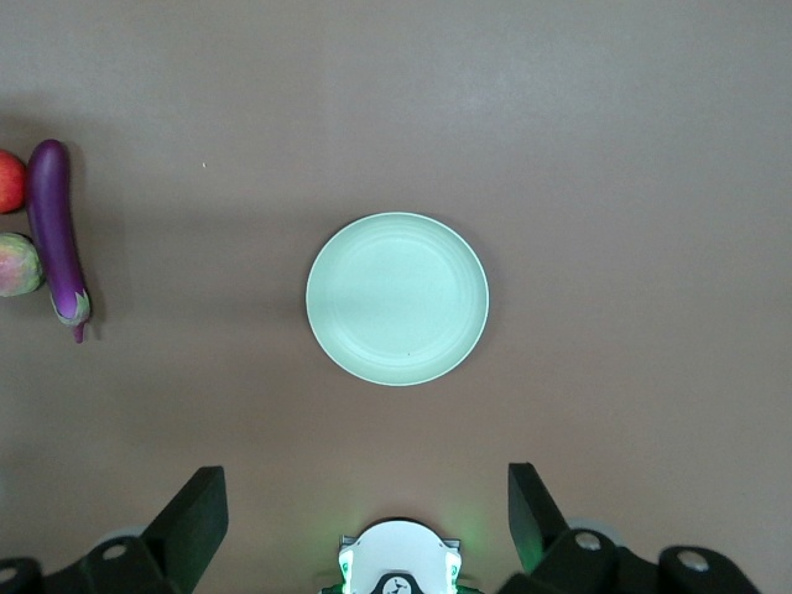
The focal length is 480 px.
The purple eggplant has a depth from the camera of 557 mm.
The width across the green plate works out to 225 mm.
